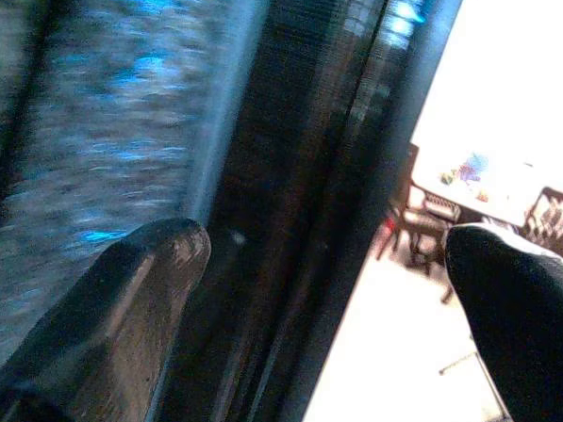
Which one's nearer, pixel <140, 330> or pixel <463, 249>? Pixel <140, 330>.
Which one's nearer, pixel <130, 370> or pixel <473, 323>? Pixel <130, 370>.
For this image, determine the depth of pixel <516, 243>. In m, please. 0.08 metres.
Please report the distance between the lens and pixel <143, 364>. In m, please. 0.07 metres.
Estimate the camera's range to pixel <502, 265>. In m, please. 0.08 metres.
